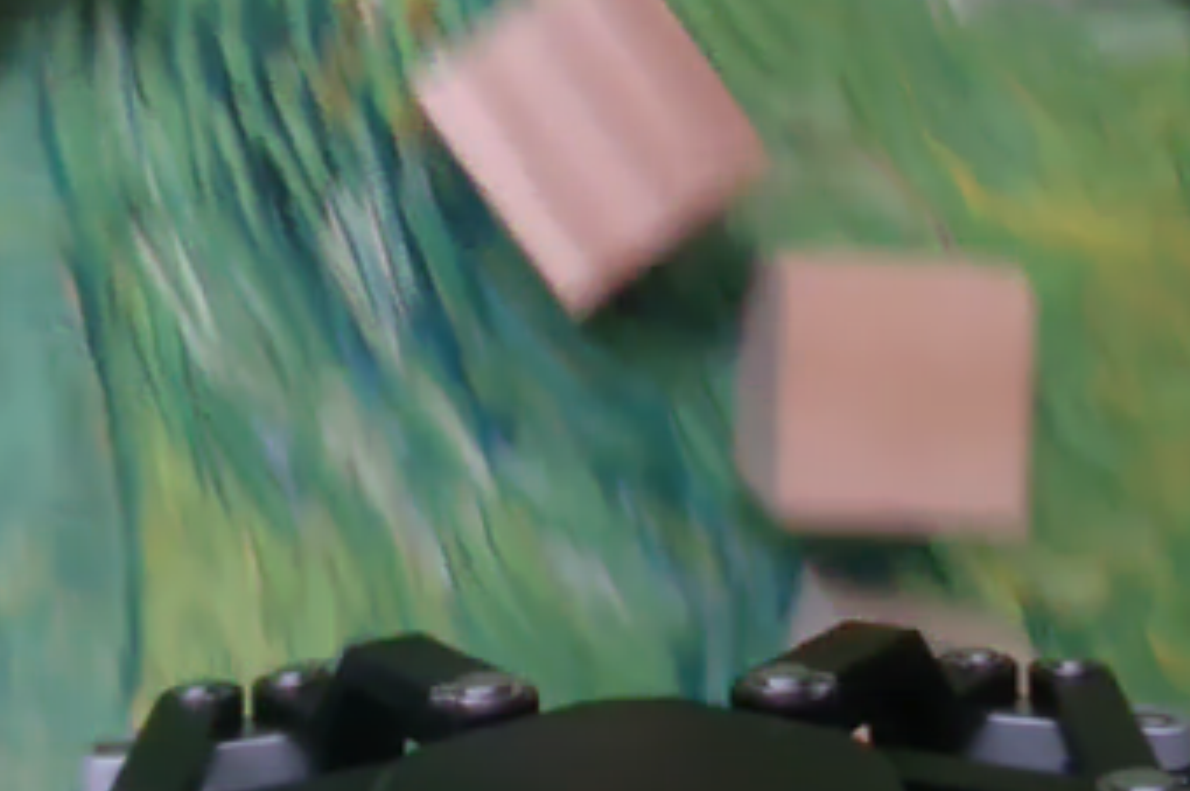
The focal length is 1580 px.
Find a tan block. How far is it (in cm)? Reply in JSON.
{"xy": [593, 124], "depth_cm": 34.8}
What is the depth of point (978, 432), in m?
0.361
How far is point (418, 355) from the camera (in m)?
0.396
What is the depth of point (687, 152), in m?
0.351
